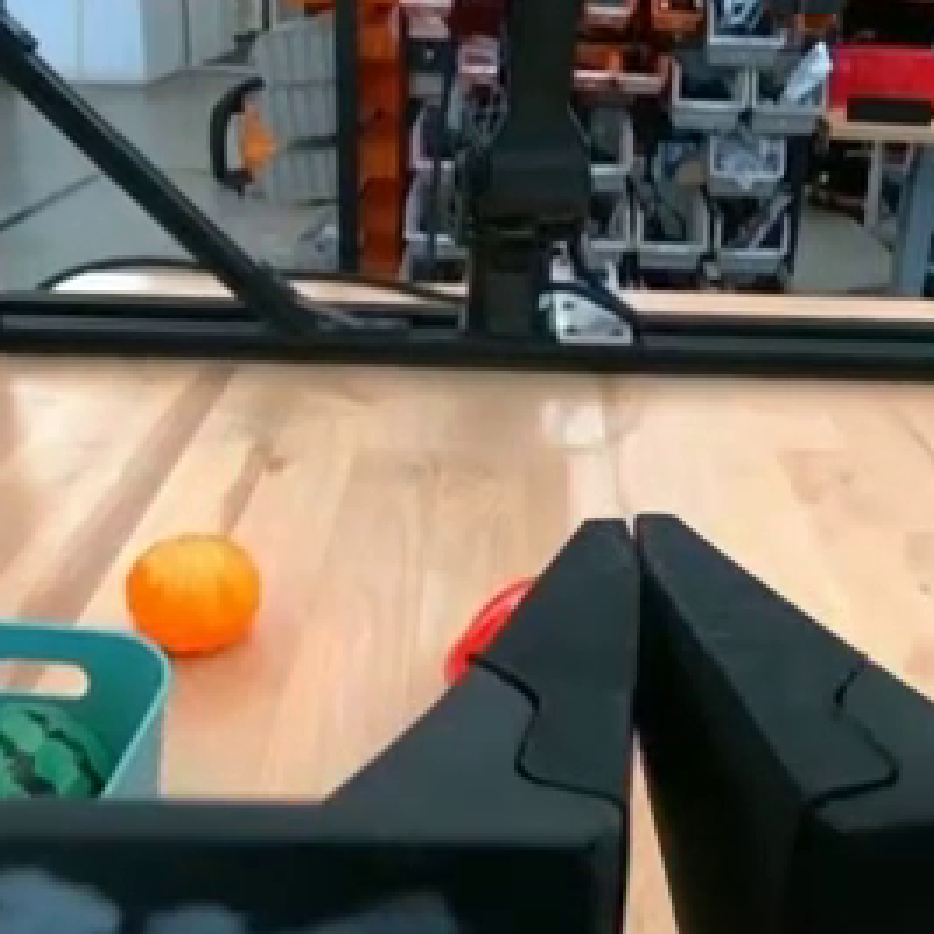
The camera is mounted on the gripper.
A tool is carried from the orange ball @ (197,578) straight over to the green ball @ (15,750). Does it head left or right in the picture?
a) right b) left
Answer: b
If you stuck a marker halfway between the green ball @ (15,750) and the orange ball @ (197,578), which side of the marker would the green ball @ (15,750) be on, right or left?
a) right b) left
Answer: b
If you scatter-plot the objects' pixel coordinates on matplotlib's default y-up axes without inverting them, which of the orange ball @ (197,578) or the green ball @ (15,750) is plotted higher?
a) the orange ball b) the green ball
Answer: b
